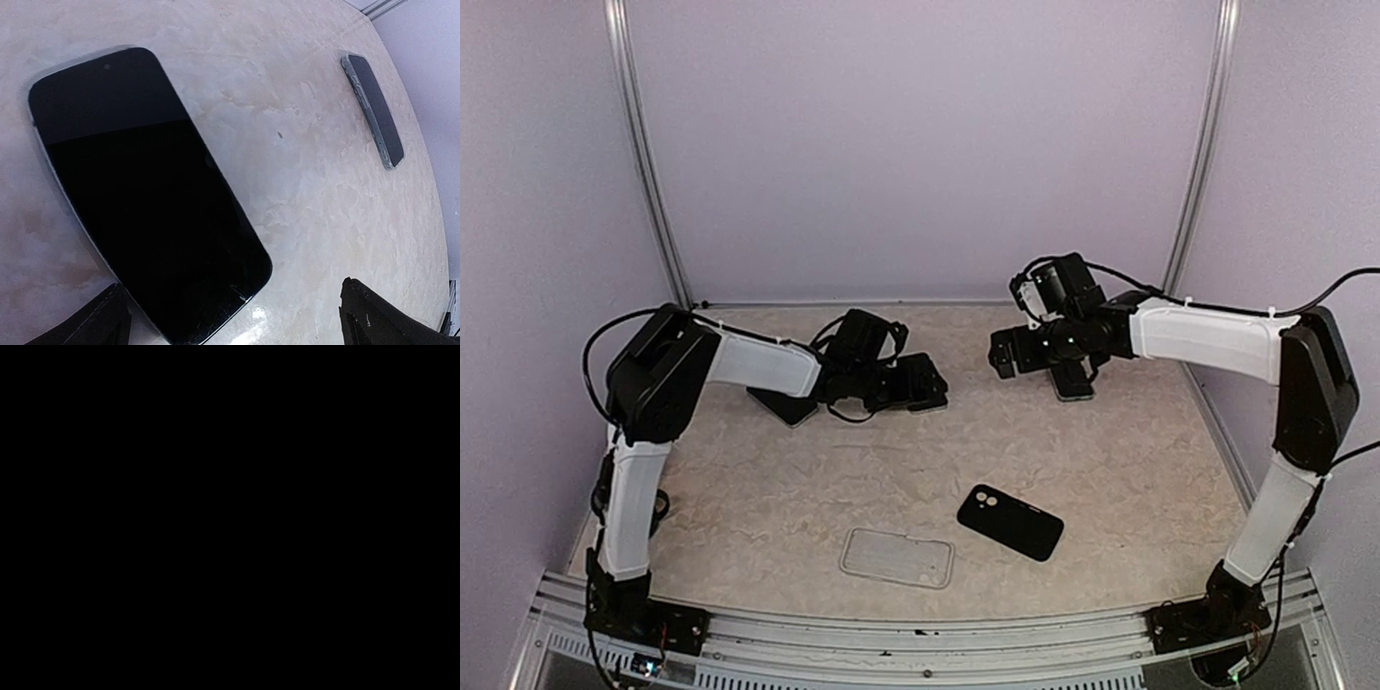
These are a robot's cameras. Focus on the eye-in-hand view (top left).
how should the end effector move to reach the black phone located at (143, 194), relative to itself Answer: Left by 3.9 centimeters, then up by 3.1 centimeters, then forward by 3.0 centimeters.
